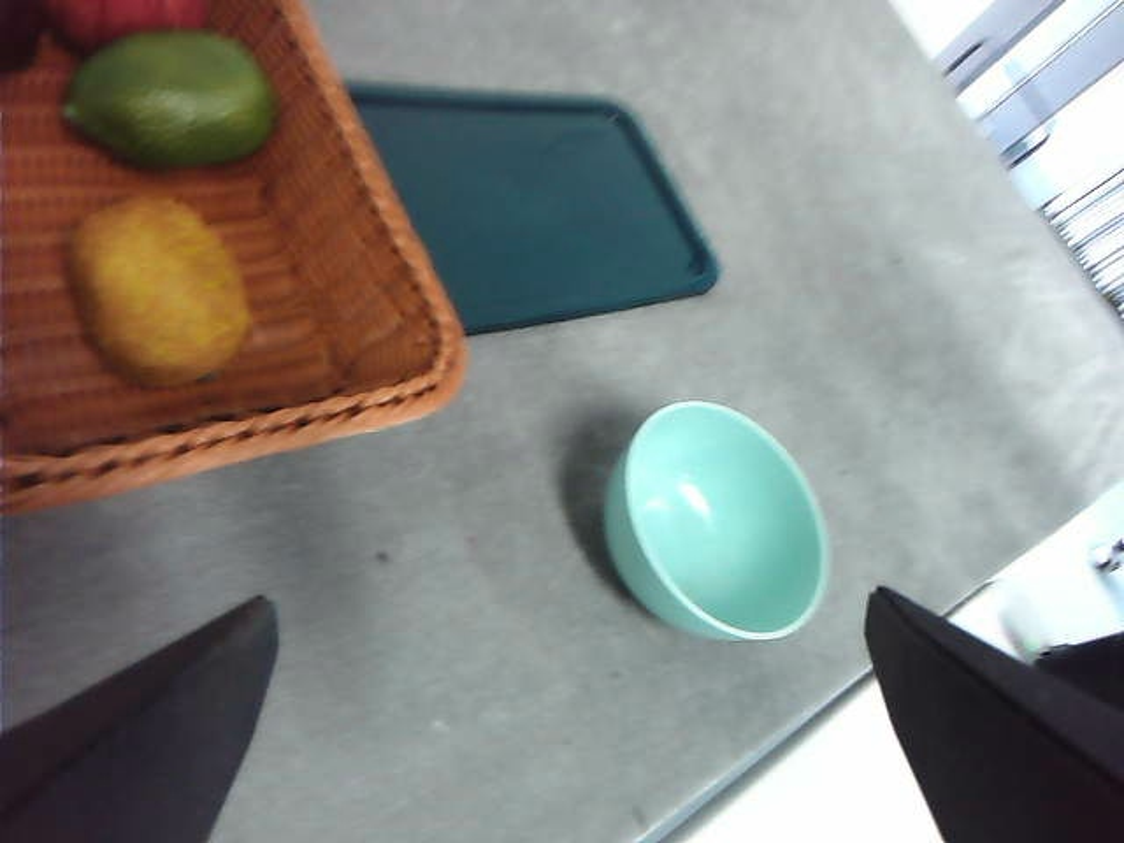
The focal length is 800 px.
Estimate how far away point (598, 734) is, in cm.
35.8
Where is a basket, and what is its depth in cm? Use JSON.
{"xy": [394, 264], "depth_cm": 34.2}
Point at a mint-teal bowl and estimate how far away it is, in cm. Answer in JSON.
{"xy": [722, 520], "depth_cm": 43.8}
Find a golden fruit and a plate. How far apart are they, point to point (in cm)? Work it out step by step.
Golden fruit: pixel (160, 290), depth ≈ 29.2 cm
Plate: pixel (520, 202), depth ≈ 48.3 cm
Difference in the image plane ≈ 14.5 cm
Depth difference = 48.3 − 29.2 = 19.1 cm
Straight-line distance = √(difference in the image plane² + depth difference²) = √(14.5² + 19.1²) = 24.0 cm
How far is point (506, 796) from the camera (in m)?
0.325
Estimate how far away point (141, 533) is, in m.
0.299
